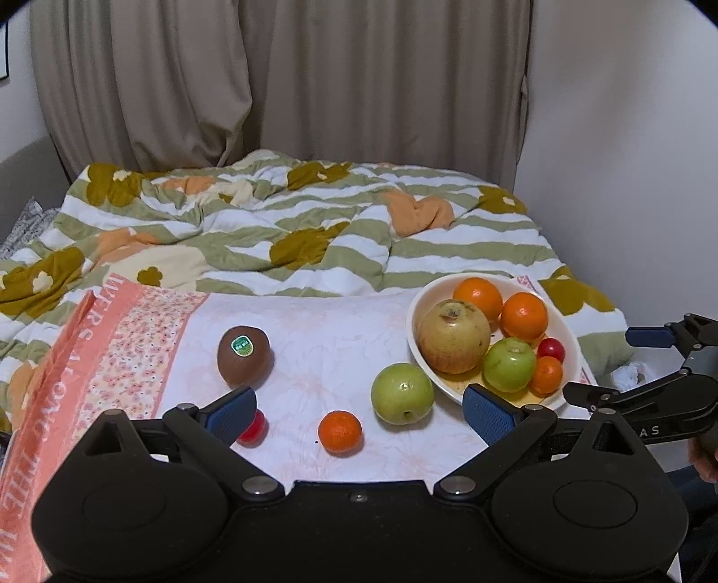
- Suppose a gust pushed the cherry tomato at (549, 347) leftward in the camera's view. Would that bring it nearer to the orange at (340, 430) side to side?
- Yes
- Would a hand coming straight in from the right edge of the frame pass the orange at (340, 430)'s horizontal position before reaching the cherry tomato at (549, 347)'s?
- No
